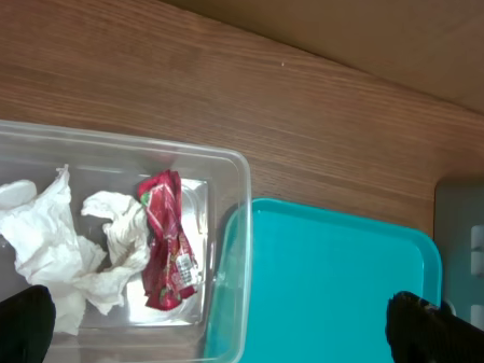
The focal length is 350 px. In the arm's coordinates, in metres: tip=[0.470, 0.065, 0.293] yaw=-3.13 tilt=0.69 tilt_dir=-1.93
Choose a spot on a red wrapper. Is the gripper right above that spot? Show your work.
Red wrapper: at (169, 274)
Going straight down, the gripper lands at: (146, 260)
Gap right in the image ≈ 0.024 m
Gap up in the image ≈ -0.013 m
Image right, in the arm's axes = (cos(yaw), sin(yaw)) = (cos(-3.13), sin(-3.13)) = (-1.000, -0.012)
Image up, in the arm's axes = (-sin(yaw), cos(yaw)) = (0.012, -1.000)
Move = gap right × image right + gap up × image up = 0.024 × (-1.000, -0.012) + (-0.013) × (0.012, -1.000) = (-0.024, 0.013) m
Goal = tip + move = (0.470, 0.065) + (-0.024, 0.013) = (0.446, 0.078) m
Distance to move = √((-0.024)² + 0.013²) = 0.027 m
Lined up (within 0.02 m)? 0.027 ≥ 0.02, so no
